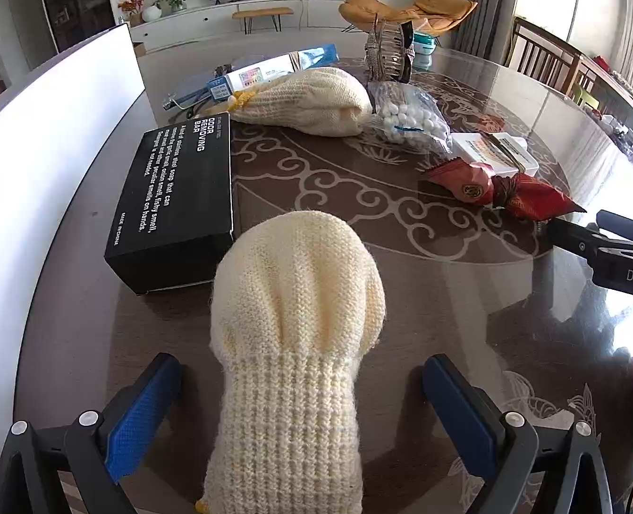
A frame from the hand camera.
please estimate depth for point (281, 329)
In inches, please. Round it.
3 in
Now find how far point (147, 422) is from point (281, 329). In inches, please. Round it.
2 in
So how far away from us is point (477, 478) in this picture? In inches, please. Round it.
3 in
